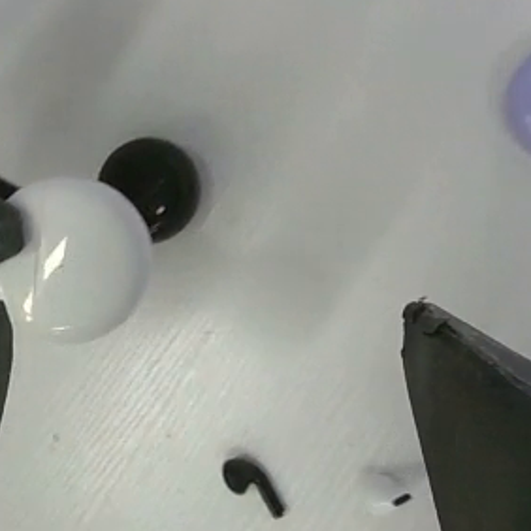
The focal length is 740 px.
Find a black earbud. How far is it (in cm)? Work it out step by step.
Location: (241, 471)
Endpoints: (225, 465), (281, 499)
Apparent size = √((281 - 225)² + (499 - 465)²) = 66 px
Real size ≈ 2.9 cm
Depth = focal length × real size / apparent size = 740 × 2.9 / 66 = 32.5 cm
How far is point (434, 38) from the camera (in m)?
0.32
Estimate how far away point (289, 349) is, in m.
0.32
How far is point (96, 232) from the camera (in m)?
0.21
